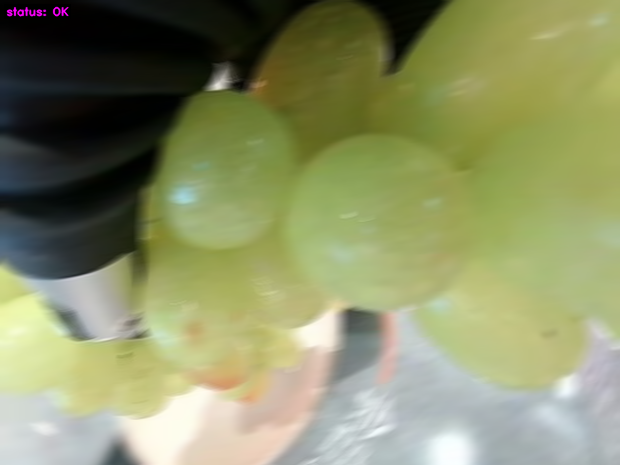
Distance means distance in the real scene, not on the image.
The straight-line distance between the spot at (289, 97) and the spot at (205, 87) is 2.4 cm.
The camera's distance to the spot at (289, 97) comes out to 8.6 cm.
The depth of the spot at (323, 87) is 8.5 cm.
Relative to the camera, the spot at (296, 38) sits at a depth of 8.4 cm.
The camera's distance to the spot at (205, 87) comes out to 6.7 cm.
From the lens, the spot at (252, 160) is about 6.7 cm away.
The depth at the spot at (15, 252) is 5.8 cm.
